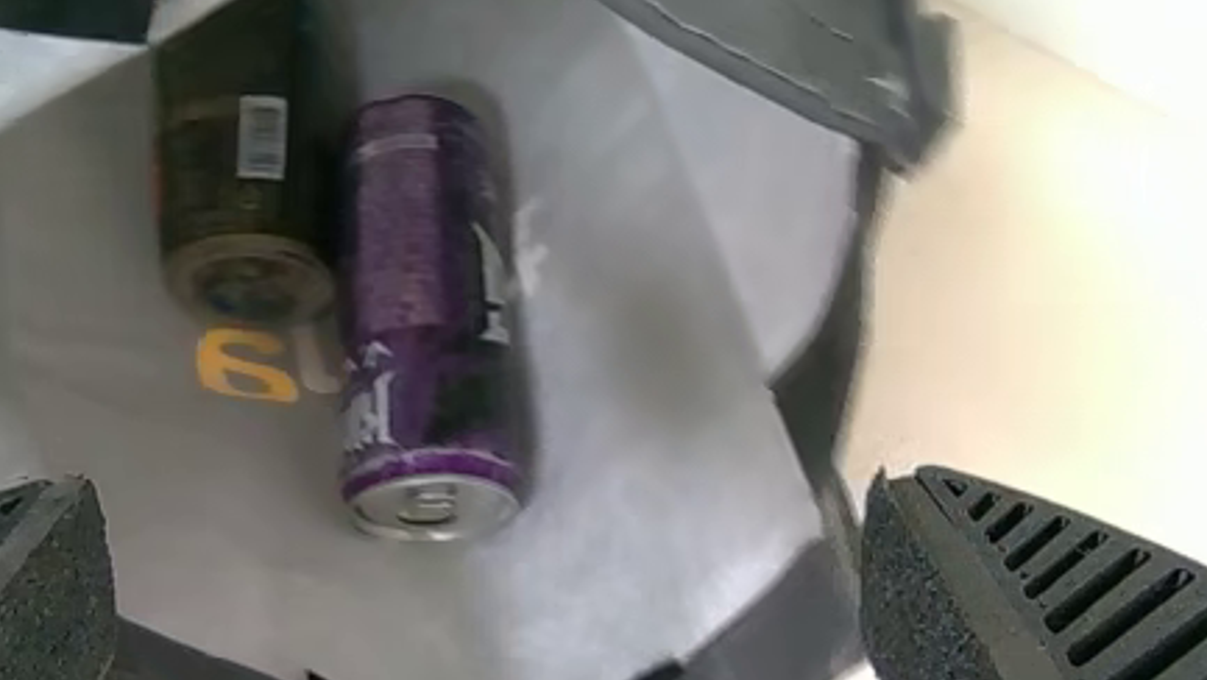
Based on the photo, the length of the purple can at pixel [436, 394] is estimated at 0.158 meters.
From the image, the width of the purple can at pixel [436, 394] is estimated at 0.055 meters.
